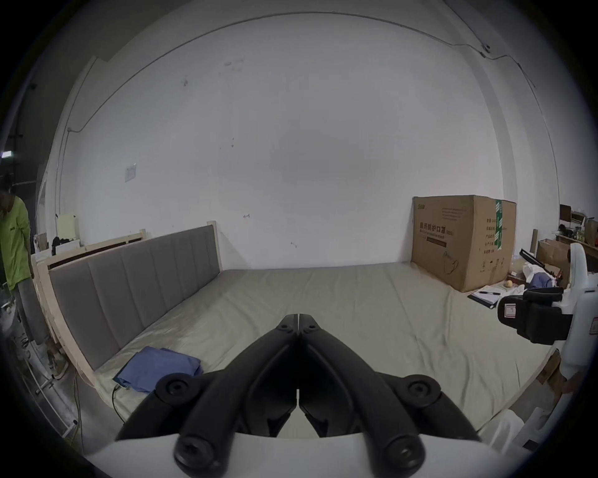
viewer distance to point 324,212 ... 47.8 in.
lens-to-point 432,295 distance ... 26.6 in.
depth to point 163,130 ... 44.8 in.
